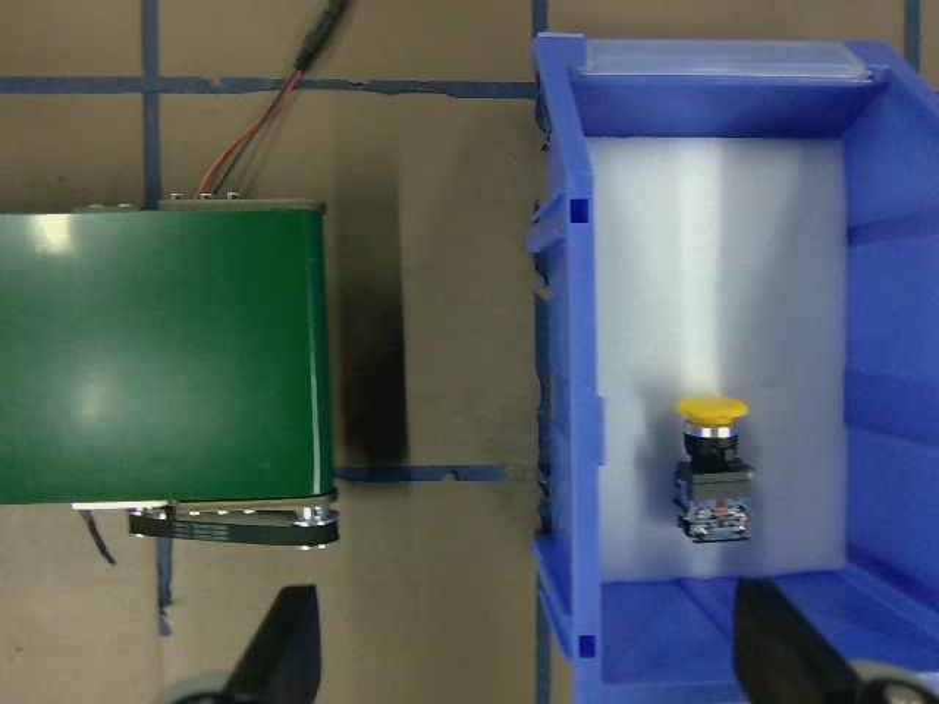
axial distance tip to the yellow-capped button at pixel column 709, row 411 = 21 cm
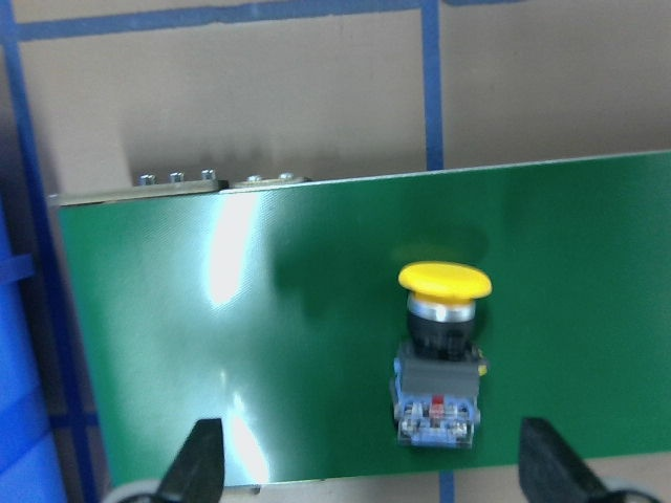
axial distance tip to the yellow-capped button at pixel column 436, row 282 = 6 cm
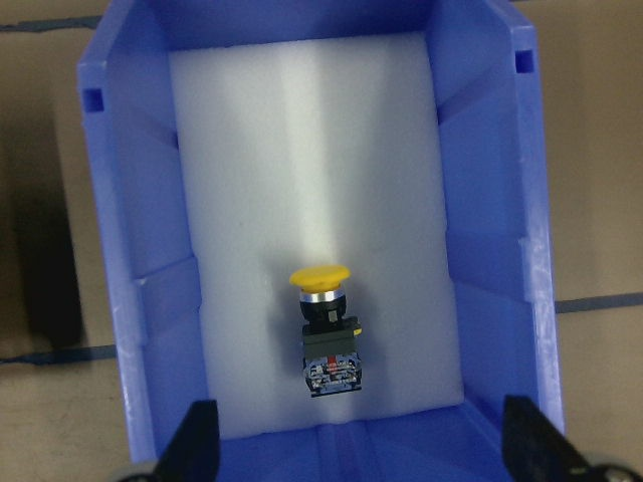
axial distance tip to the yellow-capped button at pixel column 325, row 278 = 12 cm
